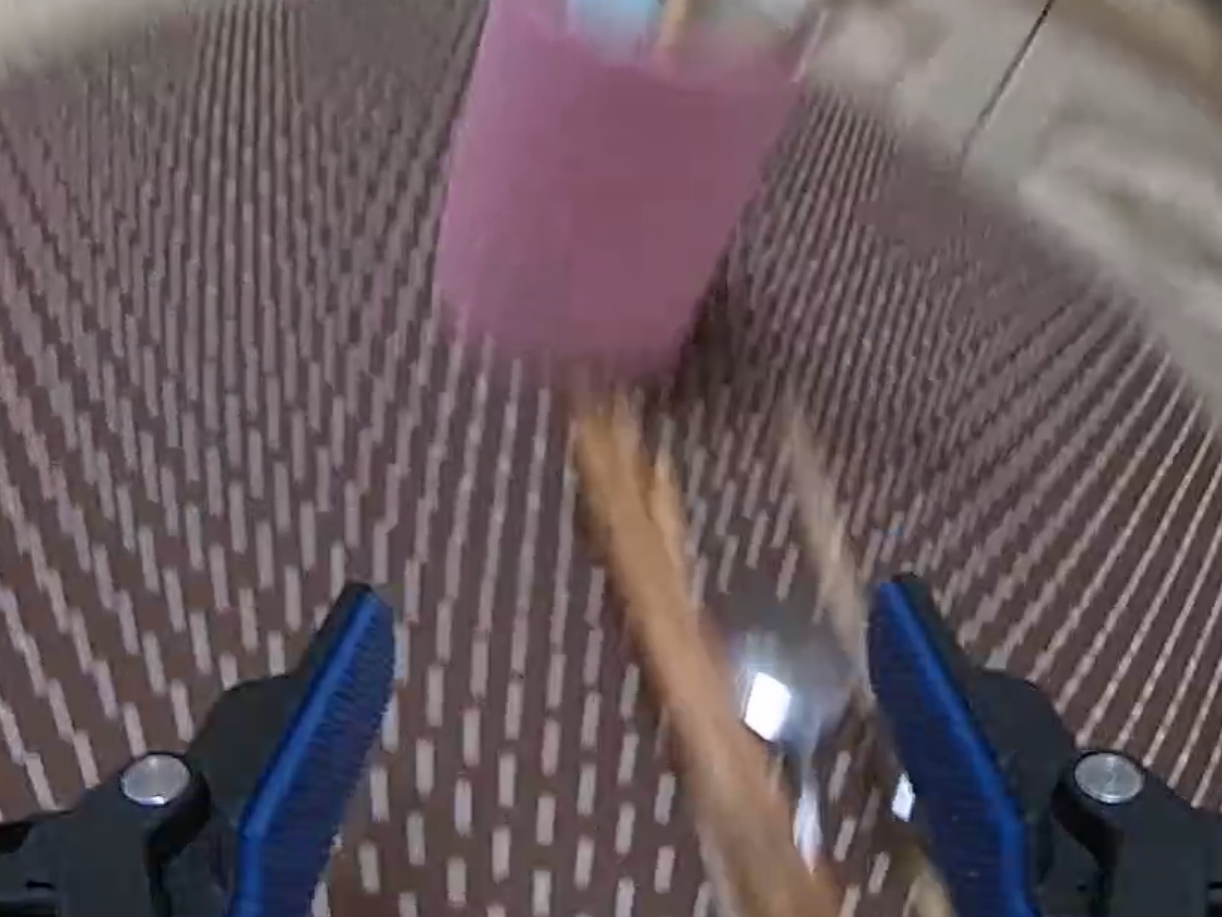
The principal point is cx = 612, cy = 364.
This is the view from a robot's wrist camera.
With axes x right, y down, z forward, give the vector in cm that goes from the camera to the pink cup.
(-0.5, -4.4, 21.2)
